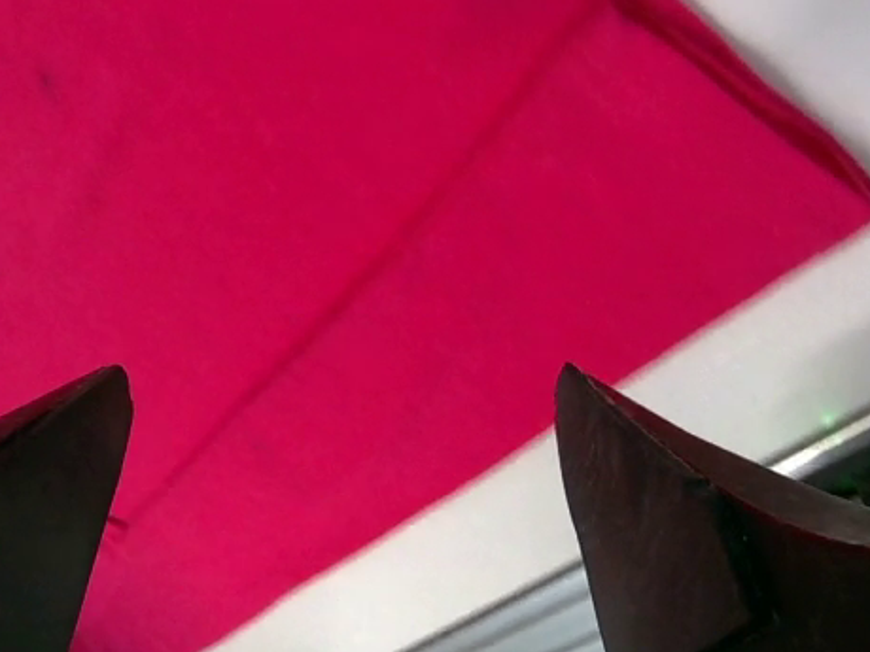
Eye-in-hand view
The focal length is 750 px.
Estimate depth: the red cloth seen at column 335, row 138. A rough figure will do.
Depth: 25 cm.
